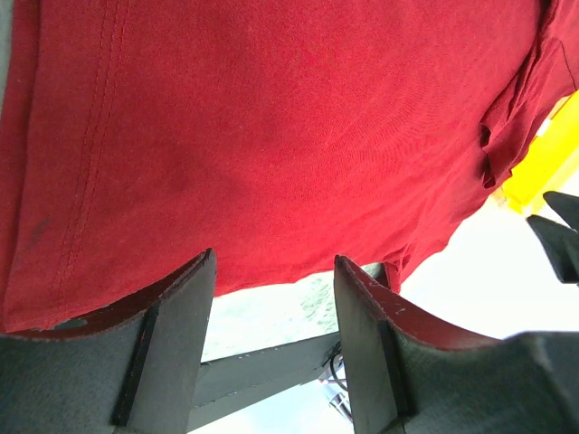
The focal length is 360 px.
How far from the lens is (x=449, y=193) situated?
46.7cm

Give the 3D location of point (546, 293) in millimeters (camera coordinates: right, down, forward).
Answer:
(544, 156, 737)

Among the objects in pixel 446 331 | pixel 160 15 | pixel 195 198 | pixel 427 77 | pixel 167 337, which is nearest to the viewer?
pixel 446 331

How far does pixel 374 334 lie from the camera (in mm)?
80

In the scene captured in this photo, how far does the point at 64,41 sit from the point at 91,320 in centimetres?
9.0

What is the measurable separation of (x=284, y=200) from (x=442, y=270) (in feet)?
2.219

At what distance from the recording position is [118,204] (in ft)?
0.526

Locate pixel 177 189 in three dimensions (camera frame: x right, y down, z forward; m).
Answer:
(-0.055, -0.015, 0.176)

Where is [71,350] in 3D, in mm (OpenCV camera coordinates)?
(-33, 20, 53)

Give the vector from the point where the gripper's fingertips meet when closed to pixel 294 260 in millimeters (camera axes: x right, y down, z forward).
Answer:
(11, 17, 150)

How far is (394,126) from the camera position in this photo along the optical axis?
26.9cm

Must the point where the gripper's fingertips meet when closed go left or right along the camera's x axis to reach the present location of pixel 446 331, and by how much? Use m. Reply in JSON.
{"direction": "right", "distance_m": 0.039}

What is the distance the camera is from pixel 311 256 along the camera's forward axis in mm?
316

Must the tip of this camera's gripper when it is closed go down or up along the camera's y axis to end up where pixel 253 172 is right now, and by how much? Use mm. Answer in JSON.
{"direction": "up", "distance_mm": 45}

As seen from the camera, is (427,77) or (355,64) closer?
(355,64)

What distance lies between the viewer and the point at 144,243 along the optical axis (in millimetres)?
185

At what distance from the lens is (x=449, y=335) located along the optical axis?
68 mm

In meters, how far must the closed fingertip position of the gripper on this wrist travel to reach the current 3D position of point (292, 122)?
0.088

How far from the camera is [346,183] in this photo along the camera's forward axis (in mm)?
276

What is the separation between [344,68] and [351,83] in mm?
14

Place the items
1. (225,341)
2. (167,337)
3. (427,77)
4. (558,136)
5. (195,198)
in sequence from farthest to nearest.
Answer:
(558,136), (225,341), (427,77), (195,198), (167,337)

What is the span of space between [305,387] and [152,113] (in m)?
0.638

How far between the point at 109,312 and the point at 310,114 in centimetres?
15.5

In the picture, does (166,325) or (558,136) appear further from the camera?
(558,136)

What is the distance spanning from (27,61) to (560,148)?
69.5 cm

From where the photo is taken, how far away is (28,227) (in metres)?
0.140
